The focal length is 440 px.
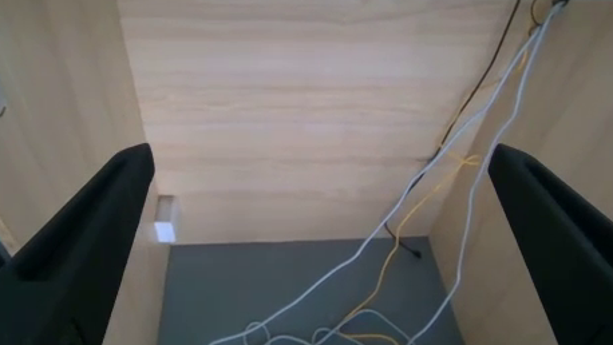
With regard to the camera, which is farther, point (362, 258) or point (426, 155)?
point (362, 258)

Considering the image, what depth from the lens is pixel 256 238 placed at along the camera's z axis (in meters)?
1.200

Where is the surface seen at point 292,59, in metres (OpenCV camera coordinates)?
(-0.026, -0.209, 0.837)

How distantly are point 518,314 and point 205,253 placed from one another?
747 millimetres

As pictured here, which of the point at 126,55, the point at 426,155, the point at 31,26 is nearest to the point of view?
the point at 31,26

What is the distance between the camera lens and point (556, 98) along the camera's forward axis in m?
0.794

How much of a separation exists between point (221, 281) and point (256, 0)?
27.41 inches

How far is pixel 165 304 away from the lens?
107.8cm

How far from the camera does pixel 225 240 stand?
3.890 feet

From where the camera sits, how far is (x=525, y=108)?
871 mm

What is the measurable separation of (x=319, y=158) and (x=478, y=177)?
1.202ft

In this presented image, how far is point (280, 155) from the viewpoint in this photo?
100.3 centimetres

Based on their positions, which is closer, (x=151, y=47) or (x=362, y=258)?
(x=151, y=47)

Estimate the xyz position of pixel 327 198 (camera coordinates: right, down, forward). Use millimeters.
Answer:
(53, 69, 1126)

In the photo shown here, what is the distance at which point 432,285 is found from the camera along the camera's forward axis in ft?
3.919

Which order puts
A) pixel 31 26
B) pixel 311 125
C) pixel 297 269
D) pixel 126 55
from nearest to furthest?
pixel 31 26 → pixel 126 55 → pixel 311 125 → pixel 297 269

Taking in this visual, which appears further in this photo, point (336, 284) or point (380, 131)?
point (336, 284)

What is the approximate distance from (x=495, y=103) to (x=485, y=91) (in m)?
0.037

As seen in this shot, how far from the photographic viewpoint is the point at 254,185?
105.4cm

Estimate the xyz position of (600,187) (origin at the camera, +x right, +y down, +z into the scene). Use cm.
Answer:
(45.9, 2.5, 71.1)

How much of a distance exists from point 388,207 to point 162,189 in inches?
22.69

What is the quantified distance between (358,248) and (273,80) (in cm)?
57.5

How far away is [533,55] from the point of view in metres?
0.819
